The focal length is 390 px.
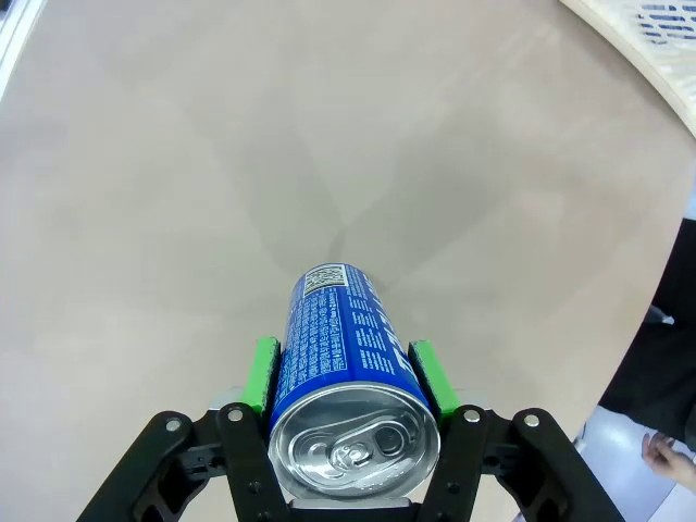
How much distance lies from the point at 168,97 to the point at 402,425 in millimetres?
237

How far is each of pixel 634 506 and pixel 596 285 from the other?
263.8 centimetres

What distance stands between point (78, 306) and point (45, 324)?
43mm

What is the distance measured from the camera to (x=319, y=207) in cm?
25.1

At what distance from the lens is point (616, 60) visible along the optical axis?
0.810 feet

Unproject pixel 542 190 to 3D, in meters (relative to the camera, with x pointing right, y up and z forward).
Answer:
(0.144, 0.058, 0.266)

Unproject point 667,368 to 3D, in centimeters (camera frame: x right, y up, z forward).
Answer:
(52.5, -16.4, 48.2)

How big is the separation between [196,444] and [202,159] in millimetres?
193

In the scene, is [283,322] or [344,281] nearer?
[344,281]

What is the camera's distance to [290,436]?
101mm

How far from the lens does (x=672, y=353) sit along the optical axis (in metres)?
0.487

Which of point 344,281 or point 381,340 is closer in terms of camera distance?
point 381,340

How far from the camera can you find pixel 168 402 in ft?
0.892

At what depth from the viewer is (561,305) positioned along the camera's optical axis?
0.954 ft

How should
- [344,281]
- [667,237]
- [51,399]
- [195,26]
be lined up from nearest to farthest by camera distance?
[344,281], [195,26], [51,399], [667,237]

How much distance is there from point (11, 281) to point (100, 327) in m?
0.095

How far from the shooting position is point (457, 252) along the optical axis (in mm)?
269

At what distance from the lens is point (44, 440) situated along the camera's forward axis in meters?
0.270

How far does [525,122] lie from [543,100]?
0.082 feet

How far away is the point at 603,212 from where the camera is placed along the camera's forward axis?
276 millimetres

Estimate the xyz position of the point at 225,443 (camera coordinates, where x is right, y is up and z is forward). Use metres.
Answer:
(-0.030, -0.043, 0.087)

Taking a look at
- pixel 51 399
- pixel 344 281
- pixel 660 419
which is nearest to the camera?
pixel 344 281

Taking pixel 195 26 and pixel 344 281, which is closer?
pixel 344 281
